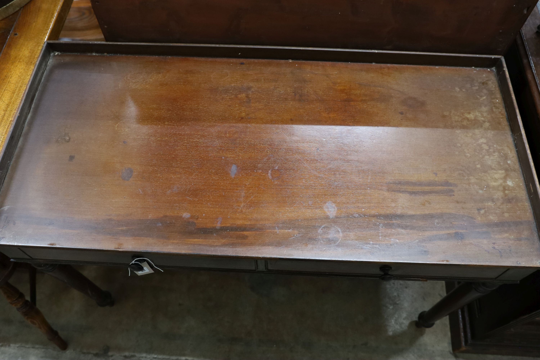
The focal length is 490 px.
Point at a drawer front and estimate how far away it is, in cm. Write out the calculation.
Location: (127, 258)
Edges: (0, 250), (252, 265)
Apparent size = sqrt((252 - 0)^2 + (265 - 250)^2) = 252 px
Physical size: about 53.7 cm
Depth = focal length * physical size / apparent size = 490 * 53.7 / 252 = 104.4 cm
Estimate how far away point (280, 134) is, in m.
1.061
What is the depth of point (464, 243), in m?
0.936
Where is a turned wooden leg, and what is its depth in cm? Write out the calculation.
Location: (454, 301)
Edges: (416, 323), (492, 282)
Apparent size = sqrt((492 - 416)^2 + (323 - 282)^2) = 86 px
Physical size: about 21.9 cm
Depth = focal length * physical size / apparent size = 490 * 21.9 / 86 = 124.8 cm
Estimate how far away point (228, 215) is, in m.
0.962
